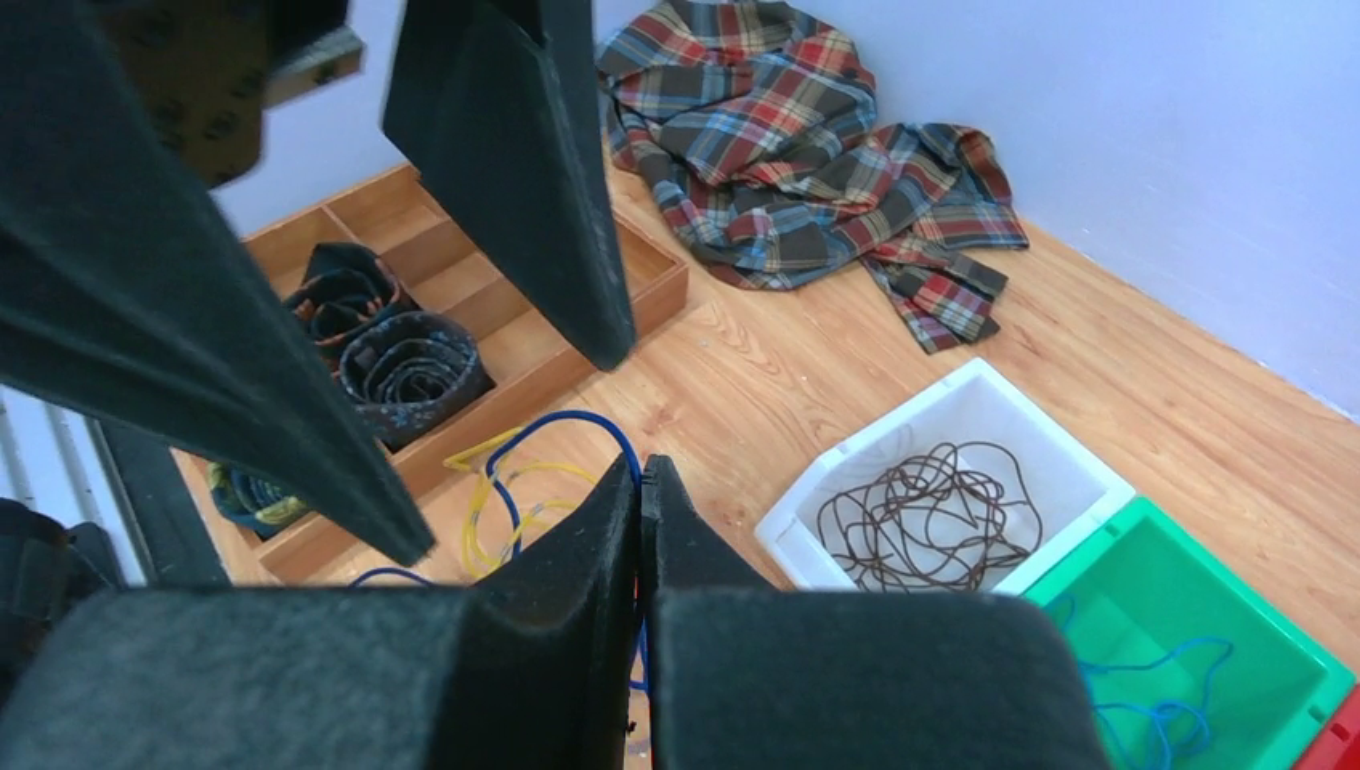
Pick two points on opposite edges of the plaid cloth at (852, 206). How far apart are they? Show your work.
Real span ≈ 45.0 cm
Endpoints: (614, 37), (991, 305)
Span in the image = sqrt((991 - 614)^2 + (305 - 37)^2) = 463 px
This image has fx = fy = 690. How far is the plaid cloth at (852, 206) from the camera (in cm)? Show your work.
Depth = focal length * real span / span in the image = 690 * 45.0 / 463 = 67.1 cm
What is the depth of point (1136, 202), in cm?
57.2
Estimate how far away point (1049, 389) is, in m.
0.53
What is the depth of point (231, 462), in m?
0.12
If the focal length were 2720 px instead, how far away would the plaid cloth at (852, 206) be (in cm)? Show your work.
Depth = focal length * real span / span in the image = 2720 * 45.0 / 463 = 264.4 cm
